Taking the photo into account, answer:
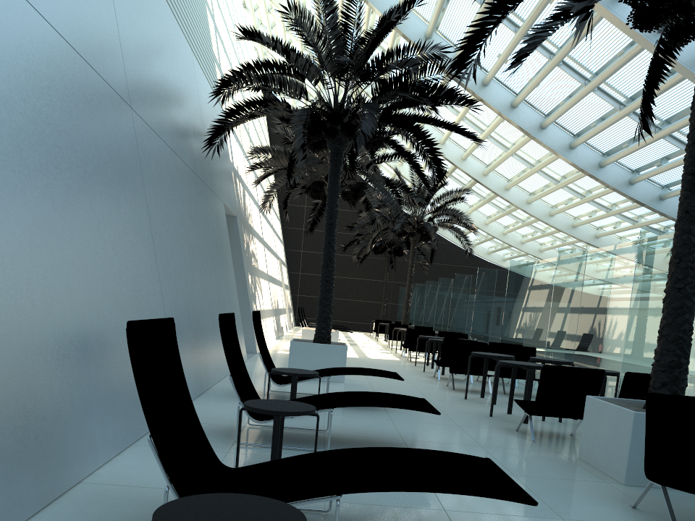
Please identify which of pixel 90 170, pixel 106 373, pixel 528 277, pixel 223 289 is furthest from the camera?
pixel 528 277

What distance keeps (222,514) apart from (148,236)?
5134 millimetres

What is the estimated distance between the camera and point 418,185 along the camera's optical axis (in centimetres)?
2389

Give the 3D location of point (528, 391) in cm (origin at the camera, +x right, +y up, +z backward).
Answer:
(238, -170, -810)

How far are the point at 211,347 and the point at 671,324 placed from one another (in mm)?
6220

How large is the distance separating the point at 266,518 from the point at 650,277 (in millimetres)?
7359

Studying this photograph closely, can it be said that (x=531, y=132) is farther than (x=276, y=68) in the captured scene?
Yes

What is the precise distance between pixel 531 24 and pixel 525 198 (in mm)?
10400

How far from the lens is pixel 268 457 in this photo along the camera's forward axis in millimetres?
5074

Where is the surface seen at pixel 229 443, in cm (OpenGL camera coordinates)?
(-107, -162, -548)

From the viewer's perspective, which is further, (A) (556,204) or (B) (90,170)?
(A) (556,204)

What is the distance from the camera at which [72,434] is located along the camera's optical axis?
4.01m

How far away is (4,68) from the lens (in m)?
4.18

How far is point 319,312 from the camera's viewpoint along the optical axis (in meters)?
11.4

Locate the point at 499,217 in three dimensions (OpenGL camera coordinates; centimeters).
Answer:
(647, 177, -2767)

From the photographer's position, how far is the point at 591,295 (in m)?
10.6

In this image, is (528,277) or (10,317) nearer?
(10,317)

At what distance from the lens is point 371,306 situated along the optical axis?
36098mm

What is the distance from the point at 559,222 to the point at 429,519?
70.7ft

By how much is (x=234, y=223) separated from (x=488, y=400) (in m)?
7.84

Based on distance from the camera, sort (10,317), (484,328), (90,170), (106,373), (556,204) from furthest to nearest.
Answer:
(556,204) > (484,328) > (90,170) > (106,373) > (10,317)

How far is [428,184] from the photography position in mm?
12940

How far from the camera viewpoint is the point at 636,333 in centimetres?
814
